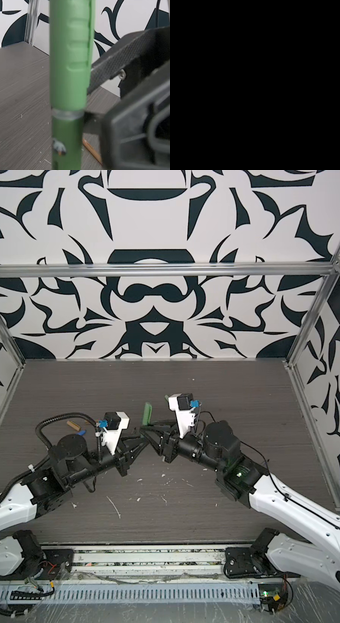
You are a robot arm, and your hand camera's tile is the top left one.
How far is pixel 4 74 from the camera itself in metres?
0.569

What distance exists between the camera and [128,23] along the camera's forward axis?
64.7 cm

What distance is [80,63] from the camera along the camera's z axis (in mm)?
56

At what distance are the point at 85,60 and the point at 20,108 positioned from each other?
1.501 feet

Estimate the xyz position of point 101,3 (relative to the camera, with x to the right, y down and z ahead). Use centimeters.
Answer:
(5.7, -27.8, 66.2)

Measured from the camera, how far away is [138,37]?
0.109 metres

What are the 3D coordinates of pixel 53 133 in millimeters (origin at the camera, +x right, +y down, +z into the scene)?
(-11, 16, 61)

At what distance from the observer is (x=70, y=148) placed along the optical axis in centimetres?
6.1

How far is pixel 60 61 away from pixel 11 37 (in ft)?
2.629

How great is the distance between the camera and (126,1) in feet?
2.054

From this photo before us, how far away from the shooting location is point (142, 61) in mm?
114

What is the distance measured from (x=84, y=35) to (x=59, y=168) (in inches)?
1.72

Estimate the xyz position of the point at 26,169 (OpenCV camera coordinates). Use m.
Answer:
(-0.120, 0.160, 0.349)

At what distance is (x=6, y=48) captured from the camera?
27.77 inches

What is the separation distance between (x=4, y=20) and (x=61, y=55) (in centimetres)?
75.2

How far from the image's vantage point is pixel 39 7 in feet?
2.578
